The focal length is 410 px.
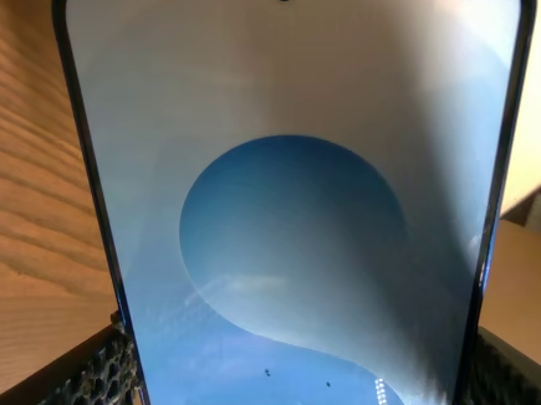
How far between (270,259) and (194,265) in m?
0.016

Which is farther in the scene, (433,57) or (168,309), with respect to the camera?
(168,309)

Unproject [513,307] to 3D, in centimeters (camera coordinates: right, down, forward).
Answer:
(51.3, 22.3, 81.3)

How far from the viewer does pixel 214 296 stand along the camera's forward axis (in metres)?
0.086

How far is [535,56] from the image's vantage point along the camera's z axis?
0.382m

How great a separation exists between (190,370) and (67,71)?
6.7cm

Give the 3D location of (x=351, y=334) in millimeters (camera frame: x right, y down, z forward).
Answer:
(17, 28, 85)

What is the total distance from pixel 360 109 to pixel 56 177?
223mm

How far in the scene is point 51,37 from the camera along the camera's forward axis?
210 millimetres

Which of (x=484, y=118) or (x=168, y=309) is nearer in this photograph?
(x=484, y=118)

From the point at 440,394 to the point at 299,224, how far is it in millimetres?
51

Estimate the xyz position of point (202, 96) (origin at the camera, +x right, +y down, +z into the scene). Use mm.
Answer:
(-12, -18, 71)

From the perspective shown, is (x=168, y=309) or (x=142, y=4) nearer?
(x=142, y=4)

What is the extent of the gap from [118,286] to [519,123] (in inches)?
22.05

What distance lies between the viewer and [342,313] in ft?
0.273

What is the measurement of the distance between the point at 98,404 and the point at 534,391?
0.080 m

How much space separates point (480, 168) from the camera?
0.069m

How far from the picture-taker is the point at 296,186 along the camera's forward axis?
0.075 meters

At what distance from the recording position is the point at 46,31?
0.207 meters

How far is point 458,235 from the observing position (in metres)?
0.074

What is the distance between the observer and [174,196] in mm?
79
